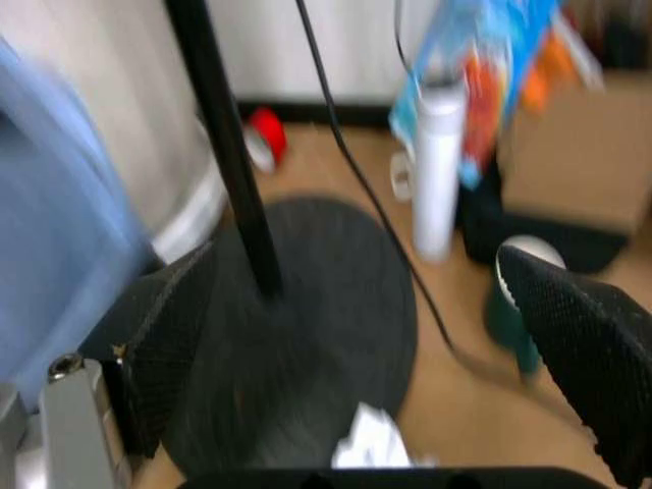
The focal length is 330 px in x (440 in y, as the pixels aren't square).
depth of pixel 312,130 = 77.5 centimeters
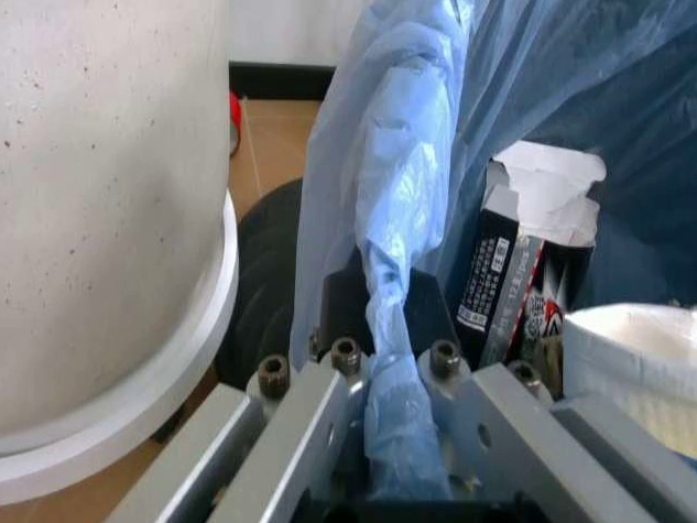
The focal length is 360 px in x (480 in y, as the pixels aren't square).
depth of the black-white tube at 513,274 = 18.7 centimeters
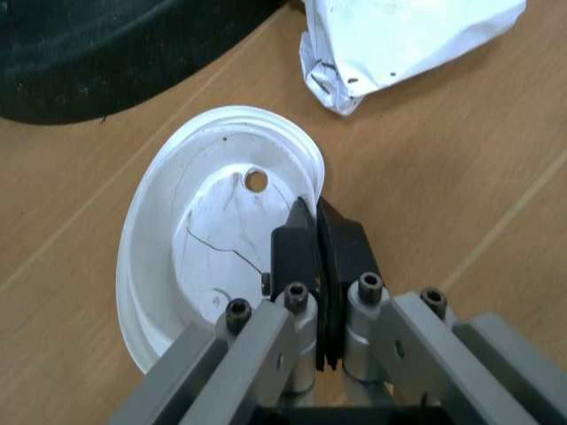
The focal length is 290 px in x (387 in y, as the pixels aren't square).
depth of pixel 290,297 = 9.1 centimeters
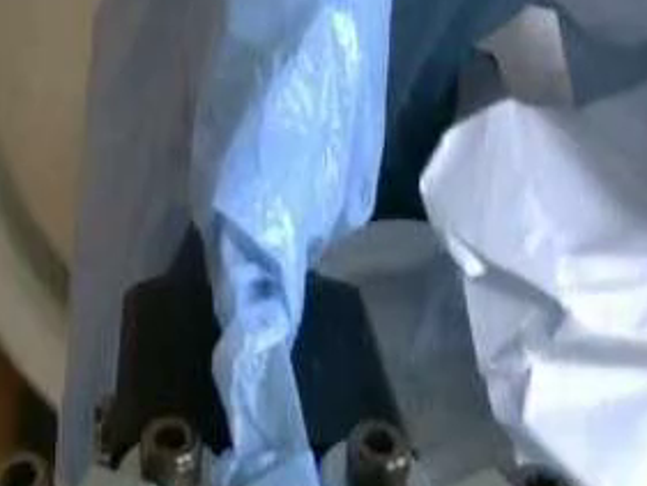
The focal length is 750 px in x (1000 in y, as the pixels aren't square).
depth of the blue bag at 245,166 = 11.7 centimeters
